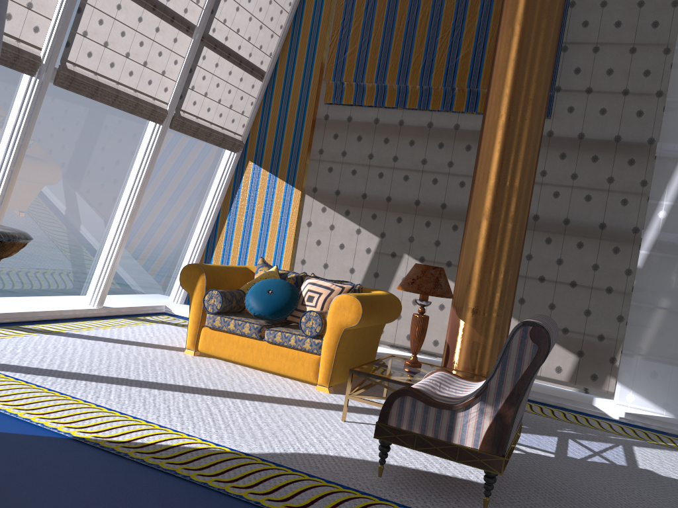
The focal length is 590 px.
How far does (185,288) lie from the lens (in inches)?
210

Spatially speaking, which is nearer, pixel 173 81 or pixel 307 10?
pixel 173 81

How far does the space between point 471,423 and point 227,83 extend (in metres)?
5.30

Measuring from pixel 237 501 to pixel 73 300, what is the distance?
11.3m

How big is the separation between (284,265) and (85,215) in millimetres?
23598

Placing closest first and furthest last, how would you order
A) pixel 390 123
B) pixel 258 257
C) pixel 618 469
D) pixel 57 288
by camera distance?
pixel 618 469 < pixel 390 123 < pixel 258 257 < pixel 57 288

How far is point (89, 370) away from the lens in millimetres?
4271

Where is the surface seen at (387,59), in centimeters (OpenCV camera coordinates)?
(41, -232, 679)

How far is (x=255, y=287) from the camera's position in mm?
5188

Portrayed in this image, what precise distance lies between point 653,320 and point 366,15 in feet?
15.0

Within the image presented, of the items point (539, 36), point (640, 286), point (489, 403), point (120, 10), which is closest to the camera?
point (489, 403)

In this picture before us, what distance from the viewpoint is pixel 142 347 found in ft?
17.3

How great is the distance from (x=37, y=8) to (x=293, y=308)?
3.13m

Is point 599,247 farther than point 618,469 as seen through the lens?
Yes

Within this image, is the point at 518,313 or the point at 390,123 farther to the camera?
the point at 390,123

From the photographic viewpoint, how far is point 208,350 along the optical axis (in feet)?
17.1

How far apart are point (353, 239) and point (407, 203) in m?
0.78

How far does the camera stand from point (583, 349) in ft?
19.8

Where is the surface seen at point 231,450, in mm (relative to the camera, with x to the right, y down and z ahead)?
(-650, 1032, 3178)

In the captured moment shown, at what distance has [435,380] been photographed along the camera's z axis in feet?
11.1

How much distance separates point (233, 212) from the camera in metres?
7.62

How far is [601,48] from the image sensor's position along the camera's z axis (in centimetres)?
607

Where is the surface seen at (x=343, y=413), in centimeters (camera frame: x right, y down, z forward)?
(-5, 105, 402)
